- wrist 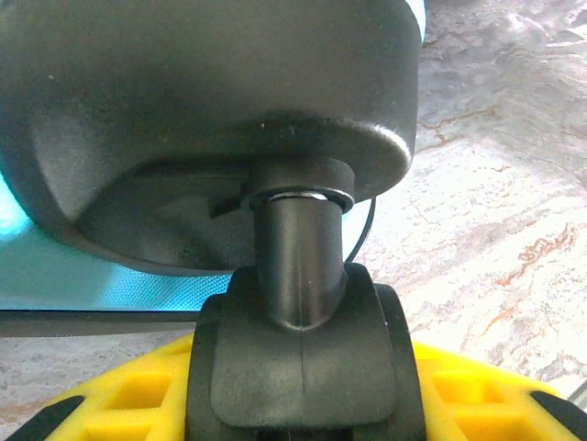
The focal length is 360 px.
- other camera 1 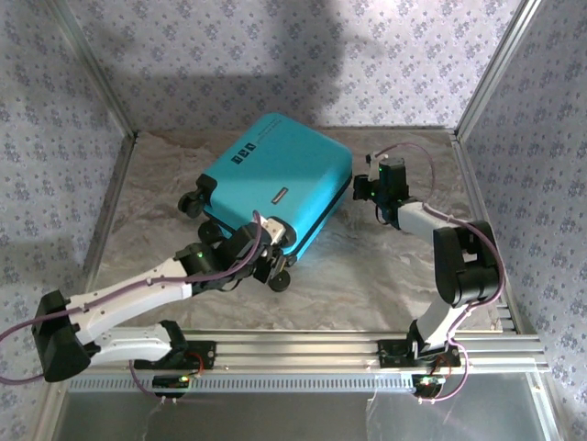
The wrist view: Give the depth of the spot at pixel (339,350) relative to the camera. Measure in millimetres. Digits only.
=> 61
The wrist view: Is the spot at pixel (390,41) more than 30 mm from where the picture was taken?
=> Yes.
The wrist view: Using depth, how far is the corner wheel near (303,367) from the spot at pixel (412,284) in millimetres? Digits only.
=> 211
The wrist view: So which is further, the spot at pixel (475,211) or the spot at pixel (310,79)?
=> spot at pixel (475,211)
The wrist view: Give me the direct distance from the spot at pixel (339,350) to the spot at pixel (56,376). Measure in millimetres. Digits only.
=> 244
